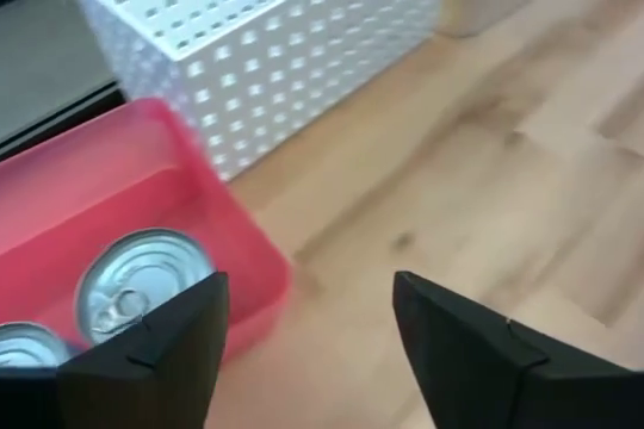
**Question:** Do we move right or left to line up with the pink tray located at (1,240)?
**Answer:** left

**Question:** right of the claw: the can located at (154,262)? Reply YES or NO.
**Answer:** NO.

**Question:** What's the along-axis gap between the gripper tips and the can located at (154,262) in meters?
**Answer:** 0.125

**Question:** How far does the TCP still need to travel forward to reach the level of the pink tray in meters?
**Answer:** 0.170

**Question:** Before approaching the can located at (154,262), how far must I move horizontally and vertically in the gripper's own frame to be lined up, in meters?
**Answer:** 0.090 left, 0.056 down

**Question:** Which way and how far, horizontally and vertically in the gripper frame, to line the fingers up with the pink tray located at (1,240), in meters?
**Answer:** 0.222 left, 0.060 down

